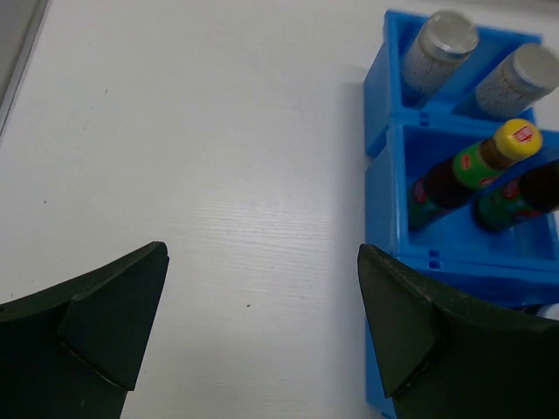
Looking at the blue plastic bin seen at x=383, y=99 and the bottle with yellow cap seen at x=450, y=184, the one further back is the blue plastic bin.
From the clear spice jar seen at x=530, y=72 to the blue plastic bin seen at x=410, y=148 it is 5.3in.
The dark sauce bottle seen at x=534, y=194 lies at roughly 14.5in from the camera.
